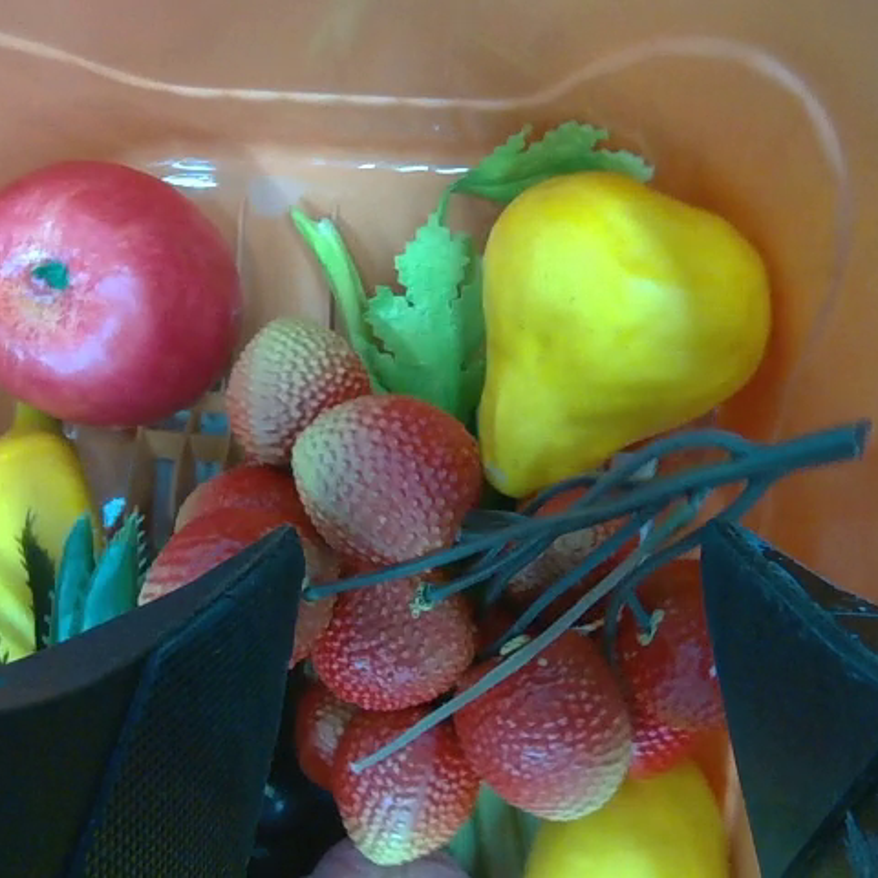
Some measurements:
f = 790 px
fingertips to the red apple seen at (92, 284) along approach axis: 3.1 inches
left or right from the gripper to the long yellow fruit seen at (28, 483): left
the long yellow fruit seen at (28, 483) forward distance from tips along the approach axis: 1.9 inches
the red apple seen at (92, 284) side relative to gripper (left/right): left
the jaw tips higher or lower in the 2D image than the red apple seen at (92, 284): lower
